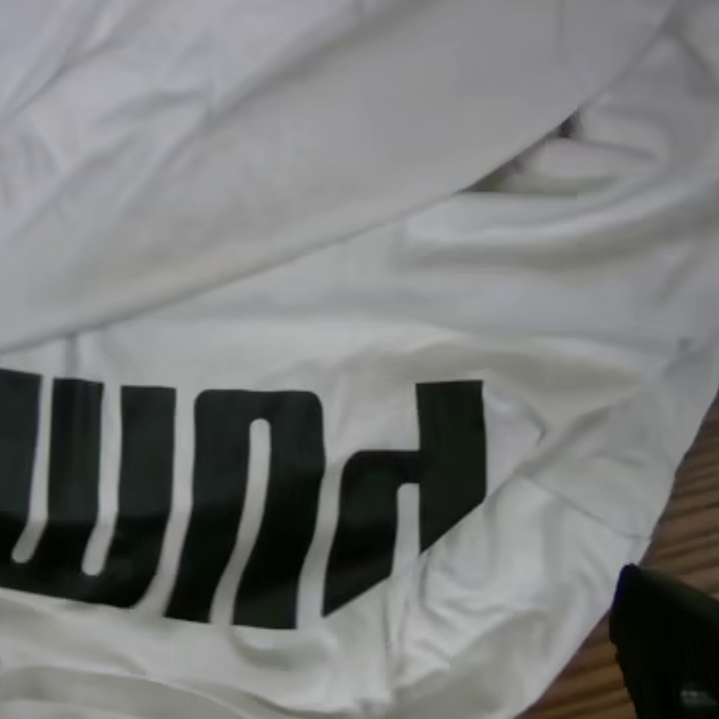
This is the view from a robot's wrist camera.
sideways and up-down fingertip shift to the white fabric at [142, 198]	Left: 6.4 cm and up: 2.6 cm.
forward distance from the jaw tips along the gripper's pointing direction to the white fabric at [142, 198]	16.6 cm.
